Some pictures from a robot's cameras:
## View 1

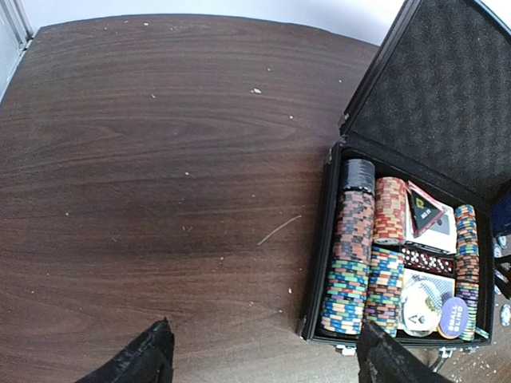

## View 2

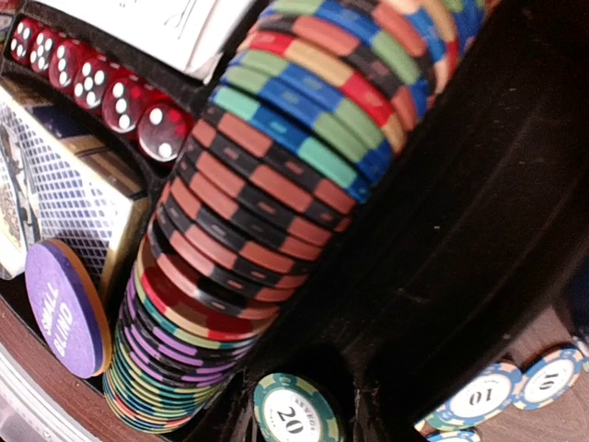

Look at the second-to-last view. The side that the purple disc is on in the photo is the right.
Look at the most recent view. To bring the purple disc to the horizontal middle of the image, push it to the right.
